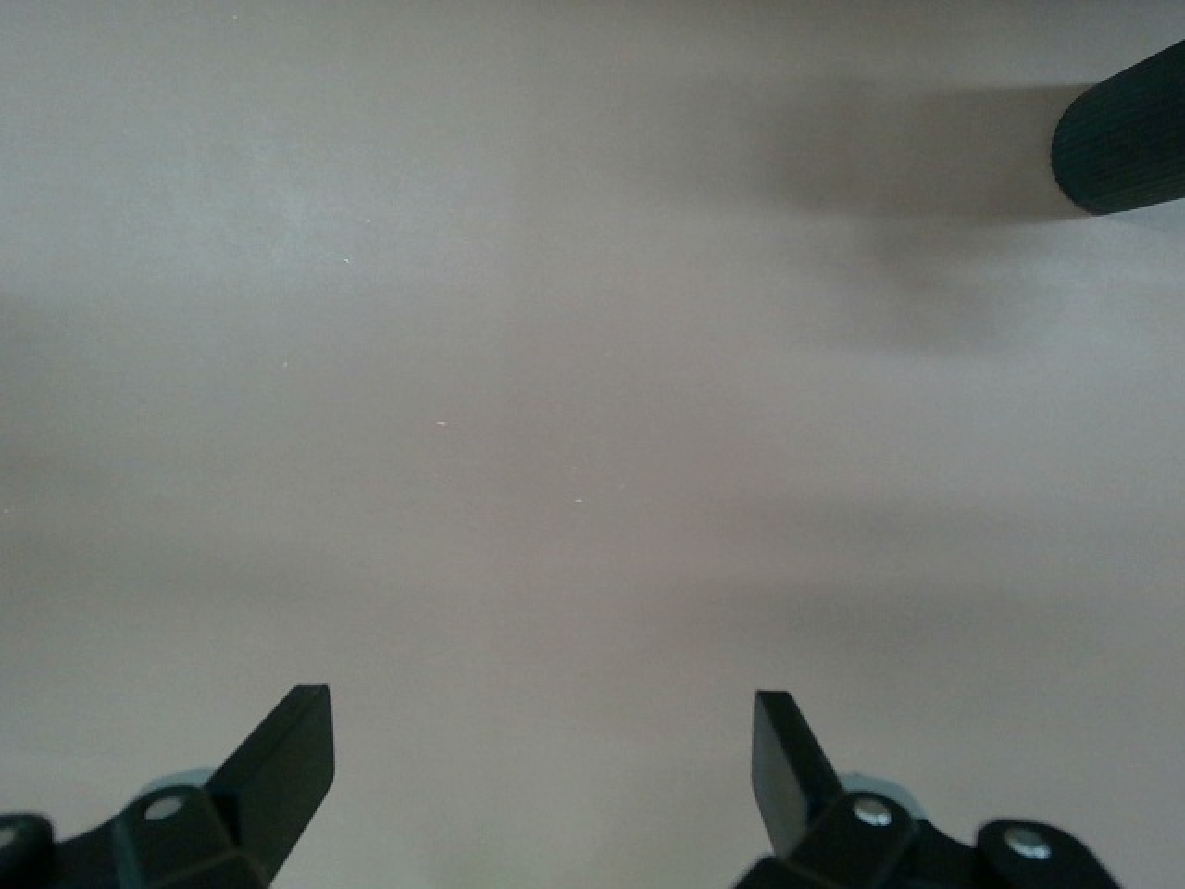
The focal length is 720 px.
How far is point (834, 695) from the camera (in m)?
0.62
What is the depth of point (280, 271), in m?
0.56
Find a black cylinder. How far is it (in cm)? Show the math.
Position in the image: (1121, 134)
Endpoints: (1118, 75), (1118, 210)
Span in the image = 210 - 75 = 135 px
Real span ≈ 9.1 cm
Distance from the camera = focal length * real span / span in the image = 720 * 9.1 / 135 = 48.5 cm
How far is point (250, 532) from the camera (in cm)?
59.2
